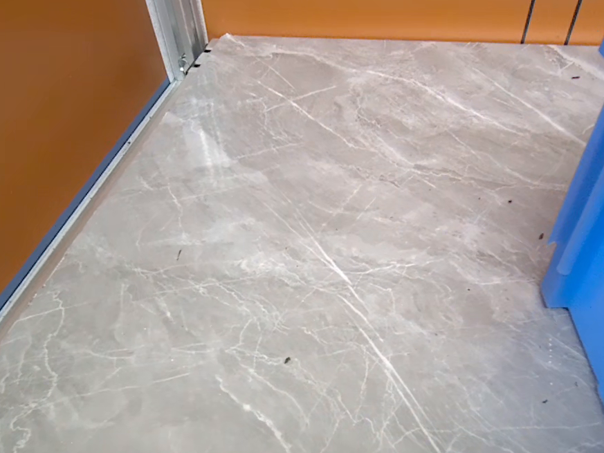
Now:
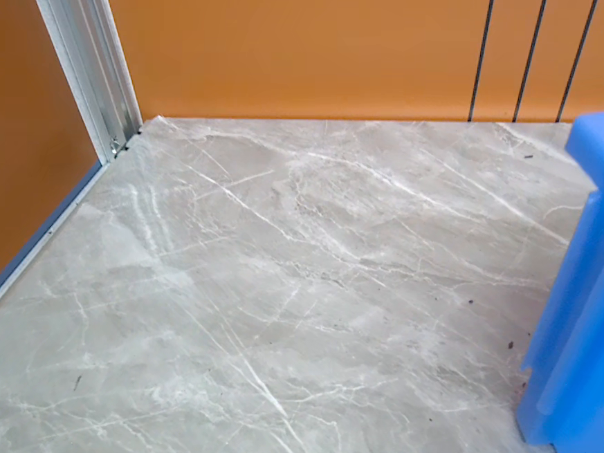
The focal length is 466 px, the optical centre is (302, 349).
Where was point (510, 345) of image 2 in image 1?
[541, 236]
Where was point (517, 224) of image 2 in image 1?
[558, 138]
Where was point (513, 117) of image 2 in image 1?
[564, 40]
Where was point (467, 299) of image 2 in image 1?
[506, 199]
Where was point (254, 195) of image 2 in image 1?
[318, 108]
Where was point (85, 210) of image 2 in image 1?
[168, 118]
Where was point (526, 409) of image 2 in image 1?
[549, 274]
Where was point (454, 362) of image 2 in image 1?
[491, 248]
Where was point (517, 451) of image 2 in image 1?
[538, 313]
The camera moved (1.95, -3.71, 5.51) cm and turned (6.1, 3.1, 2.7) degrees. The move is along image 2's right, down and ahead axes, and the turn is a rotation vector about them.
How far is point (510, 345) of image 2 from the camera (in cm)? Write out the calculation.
Same point in image 1: (541, 236)
Lens distortion: small, but non-square pixels can throw off triangulation
Estimated depth ≈ 23.3 cm
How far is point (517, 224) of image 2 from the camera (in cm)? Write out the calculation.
Same point in image 1: (558, 138)
Lens distortion: small, but non-square pixels can throw off triangulation
Estimated depth ≈ 29.5 cm
